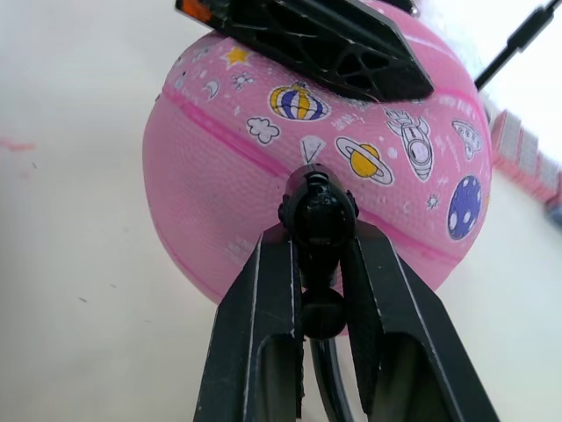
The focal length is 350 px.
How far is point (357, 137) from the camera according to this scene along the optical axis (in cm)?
11.9

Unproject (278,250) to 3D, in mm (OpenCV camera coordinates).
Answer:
(-1, 10, 81)

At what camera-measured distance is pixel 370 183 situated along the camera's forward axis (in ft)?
0.38

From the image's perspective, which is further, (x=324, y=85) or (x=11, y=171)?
(x=11, y=171)

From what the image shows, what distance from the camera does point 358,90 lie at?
0.410 ft

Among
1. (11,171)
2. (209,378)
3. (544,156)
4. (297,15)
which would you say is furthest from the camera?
(544,156)

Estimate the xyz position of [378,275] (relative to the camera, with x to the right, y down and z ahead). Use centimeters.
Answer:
(2.0, 1.4, 7.0)

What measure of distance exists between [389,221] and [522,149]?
0.55 meters

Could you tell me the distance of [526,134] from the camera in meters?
0.58

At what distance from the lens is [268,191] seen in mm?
118

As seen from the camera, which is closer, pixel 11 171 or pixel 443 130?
pixel 443 130

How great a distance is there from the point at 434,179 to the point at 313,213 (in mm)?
63

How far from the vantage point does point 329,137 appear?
0.384ft

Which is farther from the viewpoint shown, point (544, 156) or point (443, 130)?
point (544, 156)

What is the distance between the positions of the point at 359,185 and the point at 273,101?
0.04m

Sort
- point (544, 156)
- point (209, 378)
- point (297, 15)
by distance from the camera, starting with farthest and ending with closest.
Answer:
point (544, 156), point (297, 15), point (209, 378)

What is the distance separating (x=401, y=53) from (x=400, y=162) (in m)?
0.04

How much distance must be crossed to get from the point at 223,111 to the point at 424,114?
0.08 metres

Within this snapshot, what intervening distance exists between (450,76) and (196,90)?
104mm

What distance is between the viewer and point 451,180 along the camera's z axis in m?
0.13

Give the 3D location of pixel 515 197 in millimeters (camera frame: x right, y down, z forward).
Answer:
(322, -13, 468)

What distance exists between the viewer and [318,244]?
0.278 feet

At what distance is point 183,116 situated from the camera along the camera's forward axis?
131mm
